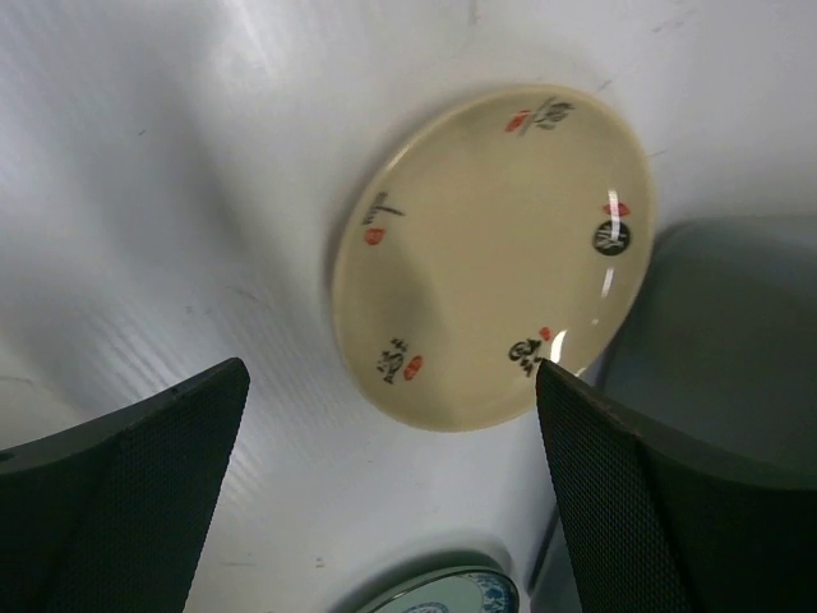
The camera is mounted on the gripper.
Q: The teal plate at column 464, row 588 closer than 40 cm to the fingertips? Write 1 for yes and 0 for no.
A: 1
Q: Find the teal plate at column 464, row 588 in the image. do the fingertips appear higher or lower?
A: The fingertips are higher in the image.
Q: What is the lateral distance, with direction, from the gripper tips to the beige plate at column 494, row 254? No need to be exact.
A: That's 4 cm to the right.
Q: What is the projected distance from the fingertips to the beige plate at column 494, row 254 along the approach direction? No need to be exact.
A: Around 7 cm to go.
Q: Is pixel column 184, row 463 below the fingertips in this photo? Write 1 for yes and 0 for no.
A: 1.
